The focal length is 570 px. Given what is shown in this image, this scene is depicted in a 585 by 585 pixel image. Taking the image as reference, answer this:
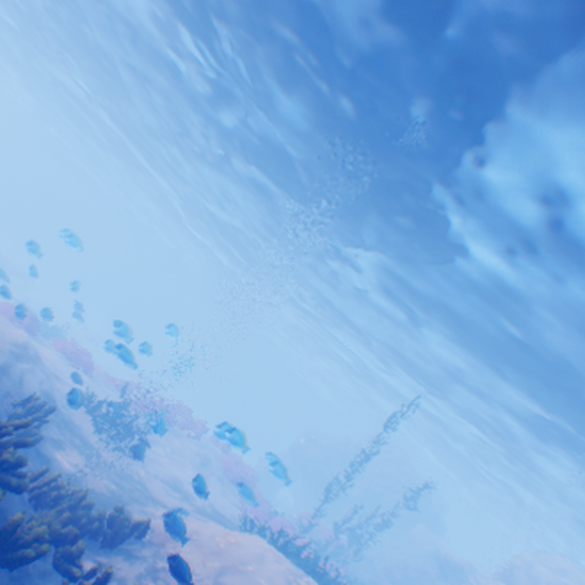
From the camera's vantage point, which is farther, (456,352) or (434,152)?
(456,352)

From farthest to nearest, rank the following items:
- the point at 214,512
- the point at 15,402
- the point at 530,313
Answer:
the point at 530,313 > the point at 214,512 > the point at 15,402

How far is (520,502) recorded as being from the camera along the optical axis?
42.8 m

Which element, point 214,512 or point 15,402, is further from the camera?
point 214,512

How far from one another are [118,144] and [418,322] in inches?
1047

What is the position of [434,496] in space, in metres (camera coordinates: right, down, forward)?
(11.25, 17.00, 47.49)

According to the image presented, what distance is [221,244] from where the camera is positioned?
145ft

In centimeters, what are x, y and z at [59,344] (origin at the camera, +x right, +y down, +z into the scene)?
(-986, 220, 2256)

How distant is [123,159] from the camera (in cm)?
4453

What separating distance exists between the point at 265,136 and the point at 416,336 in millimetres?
12367

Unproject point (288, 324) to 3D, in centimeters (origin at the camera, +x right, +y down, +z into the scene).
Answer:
(-70, 318, 5210)

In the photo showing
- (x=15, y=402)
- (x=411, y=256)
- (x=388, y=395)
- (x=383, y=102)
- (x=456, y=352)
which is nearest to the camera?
(x=15, y=402)

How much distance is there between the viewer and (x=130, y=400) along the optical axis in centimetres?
2387

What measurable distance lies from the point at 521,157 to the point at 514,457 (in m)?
24.9

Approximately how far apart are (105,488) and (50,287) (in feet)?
171

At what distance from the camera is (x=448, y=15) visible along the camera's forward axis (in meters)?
11.7

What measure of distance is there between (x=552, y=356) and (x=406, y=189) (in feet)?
24.6

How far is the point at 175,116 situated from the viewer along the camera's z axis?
89.2ft

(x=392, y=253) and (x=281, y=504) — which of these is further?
(x=281, y=504)

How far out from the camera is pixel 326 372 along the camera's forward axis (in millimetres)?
59858

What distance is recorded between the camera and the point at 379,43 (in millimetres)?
13545

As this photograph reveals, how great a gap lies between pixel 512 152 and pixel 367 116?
4152 mm

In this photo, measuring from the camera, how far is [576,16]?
1007 cm
